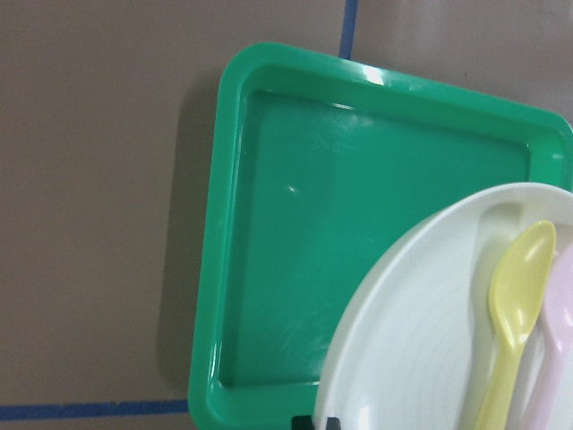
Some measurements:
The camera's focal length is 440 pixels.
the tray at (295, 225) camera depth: 33 centimeters.
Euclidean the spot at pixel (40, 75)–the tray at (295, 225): 19 centimeters.
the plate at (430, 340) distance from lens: 19 centimeters.
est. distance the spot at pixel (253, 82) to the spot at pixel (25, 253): 19 centimeters.
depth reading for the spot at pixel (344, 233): 35 centimeters.
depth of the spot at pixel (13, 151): 28 centimeters.
